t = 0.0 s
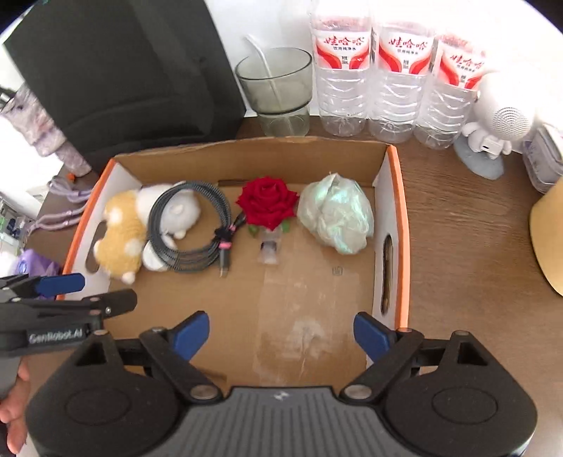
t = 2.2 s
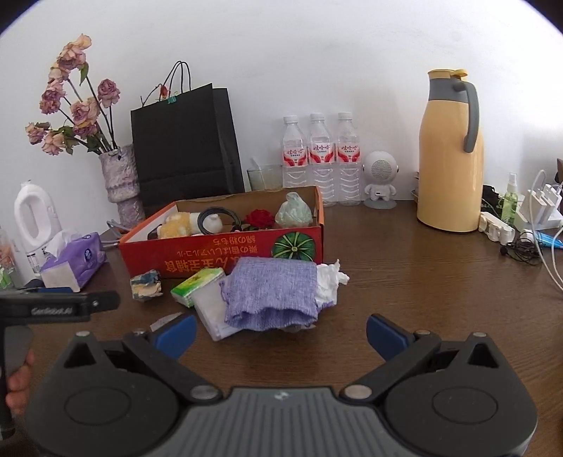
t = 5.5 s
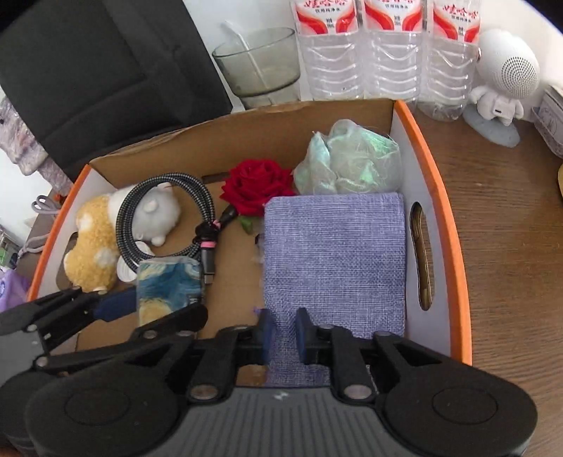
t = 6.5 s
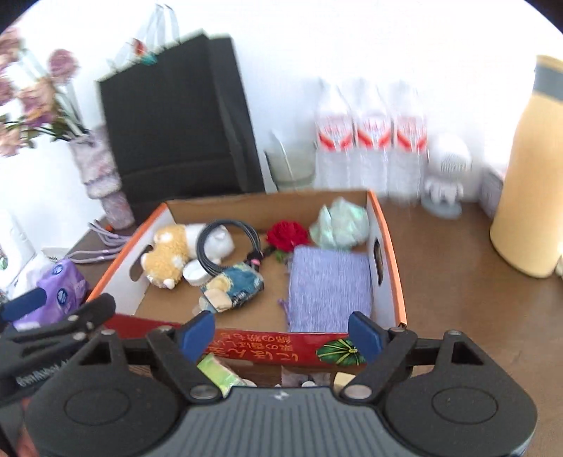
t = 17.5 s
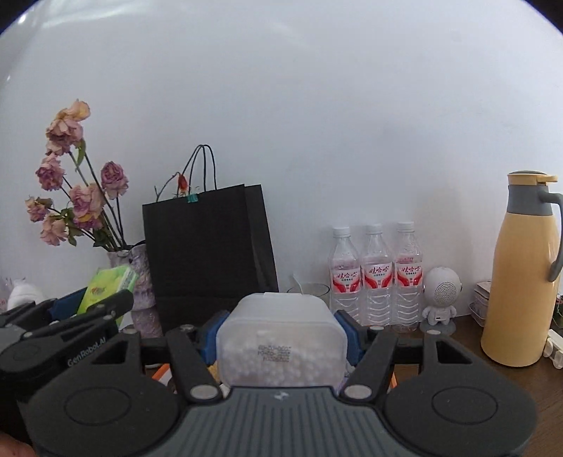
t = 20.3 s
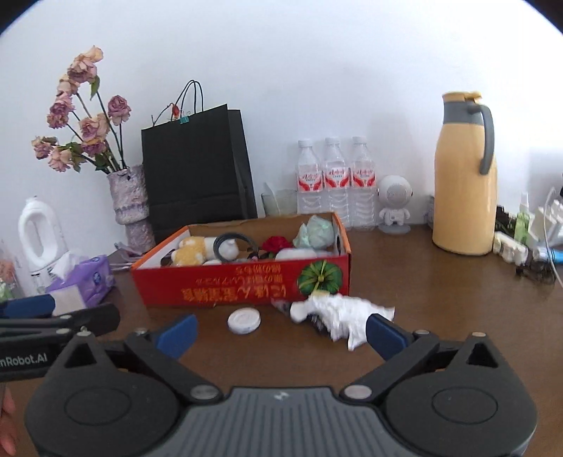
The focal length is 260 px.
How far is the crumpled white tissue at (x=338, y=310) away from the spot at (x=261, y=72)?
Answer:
~58.7 centimeters
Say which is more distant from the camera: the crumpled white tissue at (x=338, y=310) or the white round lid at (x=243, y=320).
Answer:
The white round lid
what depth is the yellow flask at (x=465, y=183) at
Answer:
~37.6 centimeters
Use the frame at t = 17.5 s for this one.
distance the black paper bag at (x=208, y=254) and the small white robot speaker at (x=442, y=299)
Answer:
~45.4 centimeters
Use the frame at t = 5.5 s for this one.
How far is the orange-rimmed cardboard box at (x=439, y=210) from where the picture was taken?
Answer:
~11.4 centimeters
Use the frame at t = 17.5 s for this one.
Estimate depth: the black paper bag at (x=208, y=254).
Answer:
~46.8 centimeters
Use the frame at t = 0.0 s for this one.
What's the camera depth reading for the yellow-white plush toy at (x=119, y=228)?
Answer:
~24.5 centimeters
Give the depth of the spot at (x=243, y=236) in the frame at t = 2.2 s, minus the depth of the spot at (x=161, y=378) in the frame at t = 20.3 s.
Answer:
28.0 centimeters
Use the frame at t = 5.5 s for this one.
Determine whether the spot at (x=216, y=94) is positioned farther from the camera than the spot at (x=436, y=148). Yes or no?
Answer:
Yes
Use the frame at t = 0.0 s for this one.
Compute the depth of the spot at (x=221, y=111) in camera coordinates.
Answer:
~27.9 centimeters
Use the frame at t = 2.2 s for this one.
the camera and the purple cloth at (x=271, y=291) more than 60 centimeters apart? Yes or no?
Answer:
No
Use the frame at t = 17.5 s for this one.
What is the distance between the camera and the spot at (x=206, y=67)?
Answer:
~48.8 centimeters
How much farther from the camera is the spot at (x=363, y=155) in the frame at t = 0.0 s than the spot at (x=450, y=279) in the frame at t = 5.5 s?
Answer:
12.5 centimeters
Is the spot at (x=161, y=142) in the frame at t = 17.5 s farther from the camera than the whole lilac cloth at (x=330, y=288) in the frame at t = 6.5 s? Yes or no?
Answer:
Yes
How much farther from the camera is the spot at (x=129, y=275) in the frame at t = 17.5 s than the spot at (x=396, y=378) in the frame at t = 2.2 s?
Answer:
14.7 centimeters
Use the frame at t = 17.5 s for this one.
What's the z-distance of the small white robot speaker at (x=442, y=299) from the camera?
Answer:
~43.3 centimeters
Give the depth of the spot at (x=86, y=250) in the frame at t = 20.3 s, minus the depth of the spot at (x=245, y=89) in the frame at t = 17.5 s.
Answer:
33.6 centimeters
